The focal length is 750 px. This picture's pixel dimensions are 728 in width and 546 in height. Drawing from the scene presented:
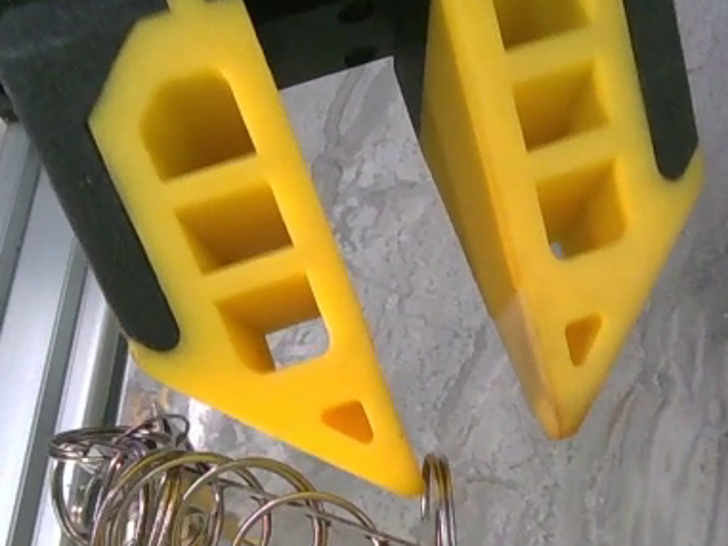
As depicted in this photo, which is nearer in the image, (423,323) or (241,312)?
(241,312)

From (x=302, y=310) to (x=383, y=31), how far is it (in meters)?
0.061

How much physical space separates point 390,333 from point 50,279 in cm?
13.7

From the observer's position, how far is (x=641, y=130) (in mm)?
87

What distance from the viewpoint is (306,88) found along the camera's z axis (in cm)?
33.7

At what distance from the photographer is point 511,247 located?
0.288 ft

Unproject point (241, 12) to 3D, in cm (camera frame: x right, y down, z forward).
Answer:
(-1.3, -2.8, 8.4)

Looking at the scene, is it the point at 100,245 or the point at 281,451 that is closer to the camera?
the point at 100,245

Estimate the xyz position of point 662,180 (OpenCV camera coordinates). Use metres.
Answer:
(0.036, -0.011, 0.088)

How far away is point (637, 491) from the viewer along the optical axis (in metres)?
0.245

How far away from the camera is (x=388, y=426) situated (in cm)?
8.9

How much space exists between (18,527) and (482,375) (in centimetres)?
17.0

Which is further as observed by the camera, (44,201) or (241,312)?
(44,201)

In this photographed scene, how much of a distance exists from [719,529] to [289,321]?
206 millimetres

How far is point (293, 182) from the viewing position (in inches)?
3.34

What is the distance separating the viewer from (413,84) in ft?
0.406

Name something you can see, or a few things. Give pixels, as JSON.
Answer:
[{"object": "keyring", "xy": [440, 506]}]

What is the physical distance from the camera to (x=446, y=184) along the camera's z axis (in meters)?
0.120
